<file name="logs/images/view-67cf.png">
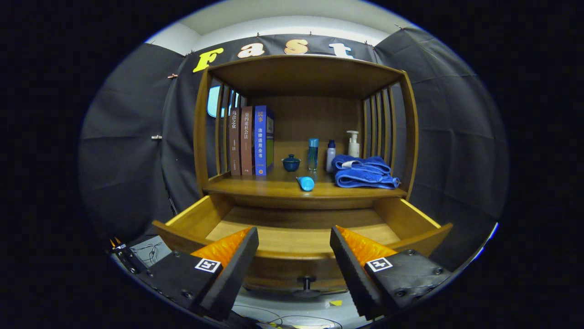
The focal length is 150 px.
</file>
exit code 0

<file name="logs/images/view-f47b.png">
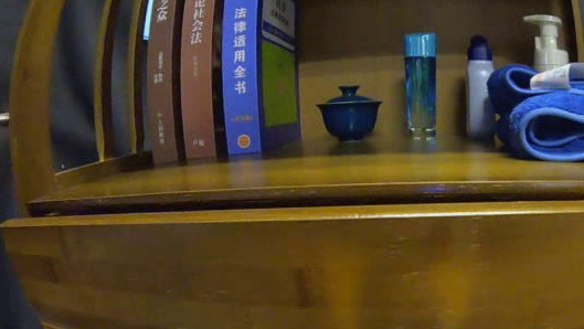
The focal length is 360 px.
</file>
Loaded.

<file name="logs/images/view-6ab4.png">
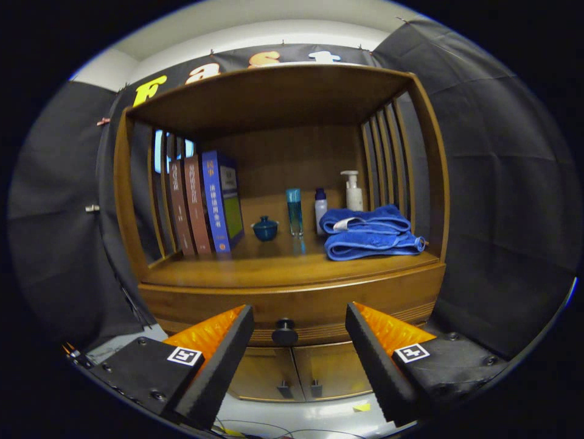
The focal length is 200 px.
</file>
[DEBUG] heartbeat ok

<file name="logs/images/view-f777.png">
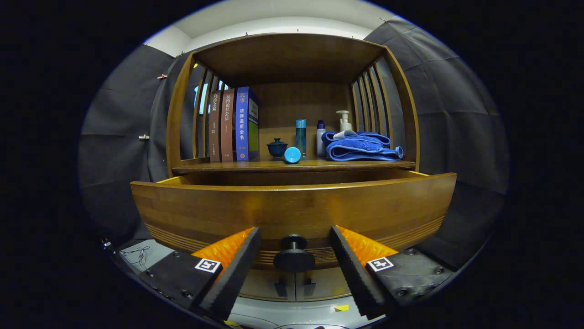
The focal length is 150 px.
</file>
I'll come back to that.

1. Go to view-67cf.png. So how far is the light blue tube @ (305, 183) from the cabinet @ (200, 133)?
The distance is about 0.303 m.
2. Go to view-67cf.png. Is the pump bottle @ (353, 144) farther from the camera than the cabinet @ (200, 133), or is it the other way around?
My answer is the pump bottle.
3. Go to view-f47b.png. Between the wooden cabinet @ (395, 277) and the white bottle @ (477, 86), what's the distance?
Looks like 0.349 m.
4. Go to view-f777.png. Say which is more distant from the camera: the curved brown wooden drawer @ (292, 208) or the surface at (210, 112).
The farther one is the surface at (210, 112).
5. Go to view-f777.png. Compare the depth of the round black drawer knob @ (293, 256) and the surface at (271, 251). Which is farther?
The farther one is the surface at (271, 251).
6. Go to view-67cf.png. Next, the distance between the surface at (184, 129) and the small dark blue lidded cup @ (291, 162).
Roughly 1.010 m in a straight line.
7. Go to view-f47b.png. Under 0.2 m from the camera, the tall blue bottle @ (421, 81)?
nope
